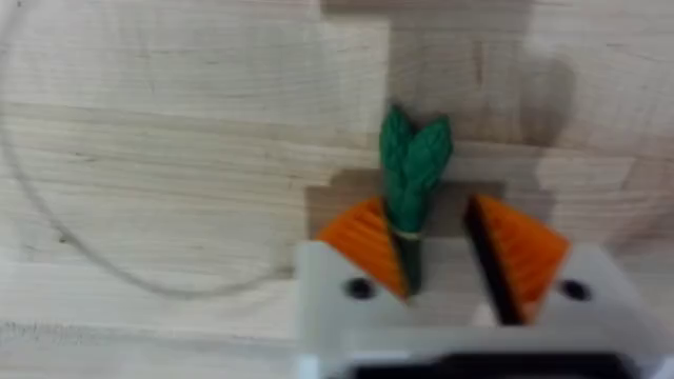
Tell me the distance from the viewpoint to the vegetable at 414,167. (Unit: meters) Approx. 0.161 m.
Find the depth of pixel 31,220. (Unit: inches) Approx. 8.1 in.
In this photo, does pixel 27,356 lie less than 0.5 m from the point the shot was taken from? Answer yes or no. Yes.
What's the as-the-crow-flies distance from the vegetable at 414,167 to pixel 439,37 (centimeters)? Approx. 5.8 cm.
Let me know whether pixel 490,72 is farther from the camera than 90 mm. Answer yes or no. Yes.
